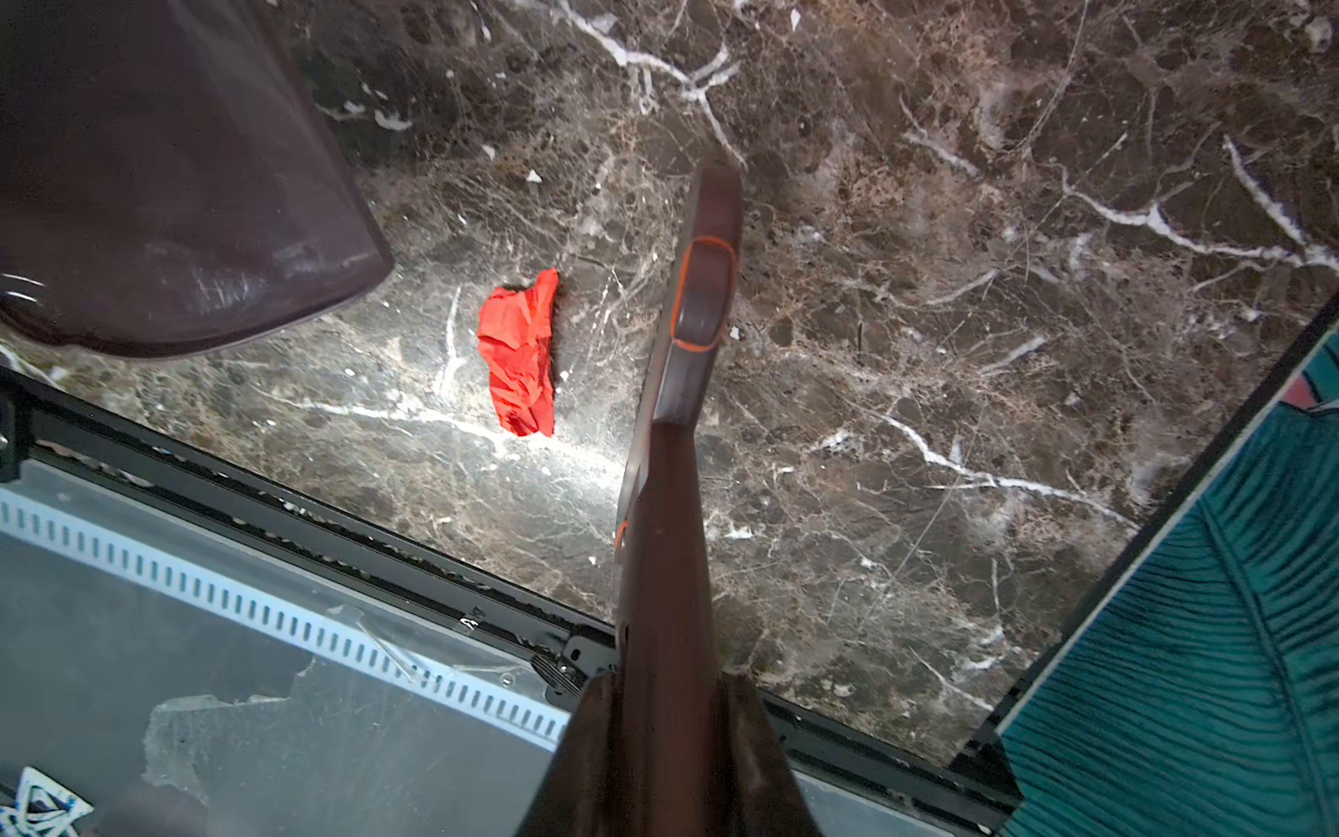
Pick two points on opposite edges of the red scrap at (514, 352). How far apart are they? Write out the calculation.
Physical span ≈ 4.3 cm
Opposite edges: (480, 351), (549, 353)
Span in pixels = √((549 − 480)² + (353 − 351)²) = 69 px
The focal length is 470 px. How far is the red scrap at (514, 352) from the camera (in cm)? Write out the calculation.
Distance from the camera = focal length × physical span ÷ span in pixels = 470 × 4.3 ÷ 69 = 29.3 cm
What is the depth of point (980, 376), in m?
0.303
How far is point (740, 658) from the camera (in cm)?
37.2
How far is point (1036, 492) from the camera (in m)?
0.323
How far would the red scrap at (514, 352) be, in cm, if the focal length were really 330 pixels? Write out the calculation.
Distance from the camera = focal length × physical span ÷ span in pixels = 330 × 4.3 ÷ 69 = 20.6 cm
